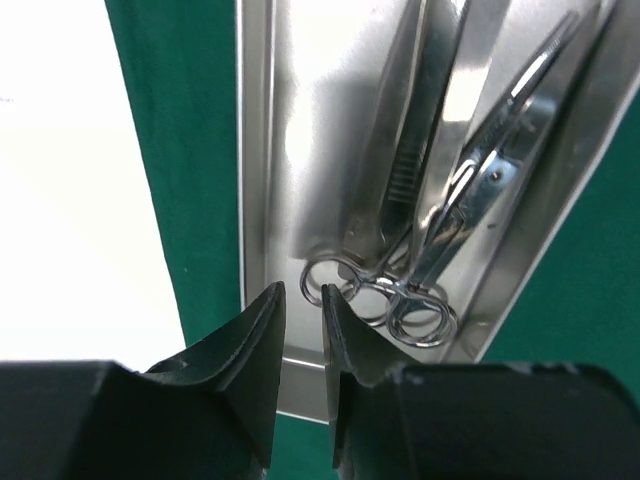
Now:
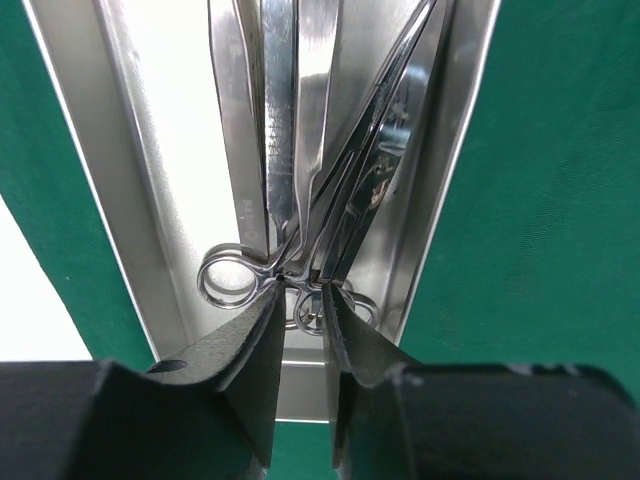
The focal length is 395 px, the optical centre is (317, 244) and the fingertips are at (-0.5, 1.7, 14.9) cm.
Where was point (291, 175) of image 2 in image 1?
[409, 203]
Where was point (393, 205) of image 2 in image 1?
[489, 237]
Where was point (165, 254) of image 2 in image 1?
[274, 254]
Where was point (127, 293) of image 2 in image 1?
[238, 289]
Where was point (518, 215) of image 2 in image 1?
[618, 261]
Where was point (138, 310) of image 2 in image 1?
[243, 304]
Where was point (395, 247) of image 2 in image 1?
[481, 274]
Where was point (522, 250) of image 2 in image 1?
[616, 295]
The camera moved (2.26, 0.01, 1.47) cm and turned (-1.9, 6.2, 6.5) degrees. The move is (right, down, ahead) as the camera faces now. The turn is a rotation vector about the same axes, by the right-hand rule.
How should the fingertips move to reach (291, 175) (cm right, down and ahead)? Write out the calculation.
In image 1: (409, 203)
Lens distortion: small
With the camera's turn undone = (409, 203) rotated by (1.9, -6.2, -6.5) degrees = (359, 183)
Shift in x = 359 - 291 = 68 px
Pixels from centre = 359 - 317 = 42 px
Depth = (focal length · move right - pixels from centre · move ahead) / shift = (395 · 2.26 - 42 · 1.47) / 68 = (892.7 - 61.74) / 68 = 830.96 / 68 = 12.2 cm
Right of the camera = (x - centre x) · depth / focal length = (291 - 317) · 12.2 / 395 = -0.8 cm
Down from the camera = (y - centre y) · depth / focal length = (175 - 244) · 12.2 / 395 = -2.1 cm
Offset = (right, down, depth) - fingertips = (-0.8, -2.1, 12.2) - (-0.5, 1.7, 14.9) = (-0.3, -3.8, -2.7) cm
Between the fingers? no
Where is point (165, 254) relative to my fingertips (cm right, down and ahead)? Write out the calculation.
In image 1: (274, 254)
Lens distortion: small
With the camera's turn undone = (274, 254) rotated by (1.9, -6.2, -6.5) degrees = (231, 248)
Shift in x = 231 - 165 = 66 px
Pixels from centre = 231 - 317 = -86 px
Depth = (focal length · move right - pixels from centre · move ahead) / shift = (395 · 2.26 - (-86) · 1.47) / 66 = (892.7 - (-126.42)) / 66 = 1019.12 / 66 = 15.4 cm
Right of the camera = (x - centre x) · depth / focal length = (165 - 317) · 15.4 / 395 = -5.9 cm
Down from the camera = (y - centre y) · depth / focal length = (254 - 244) · 15.4 / 395 = 0.4 cm
Offset = (right, down, depth) - fingertips = (-5.9, 0.4, 15.4) - (-0.5, 1.7, 14.9) = (-5.4, -1.3, 0.5) cm
Between the fingers? no
